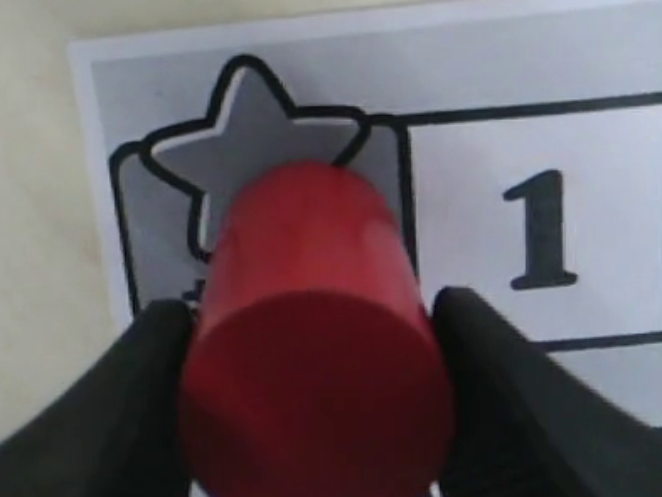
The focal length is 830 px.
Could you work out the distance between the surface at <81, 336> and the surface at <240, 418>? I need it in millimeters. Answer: 62 mm.
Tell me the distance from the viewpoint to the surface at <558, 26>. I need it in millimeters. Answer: 139 mm.
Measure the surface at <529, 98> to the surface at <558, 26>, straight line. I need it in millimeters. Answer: 13 mm.
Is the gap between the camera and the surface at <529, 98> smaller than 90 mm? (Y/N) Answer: N.
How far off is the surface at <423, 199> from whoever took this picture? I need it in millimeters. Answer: 149 mm.
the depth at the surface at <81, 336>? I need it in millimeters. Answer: 155 mm.
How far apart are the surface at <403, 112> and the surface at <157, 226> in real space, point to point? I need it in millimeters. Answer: 48 mm.
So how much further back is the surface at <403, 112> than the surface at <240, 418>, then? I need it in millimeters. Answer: 39 mm.
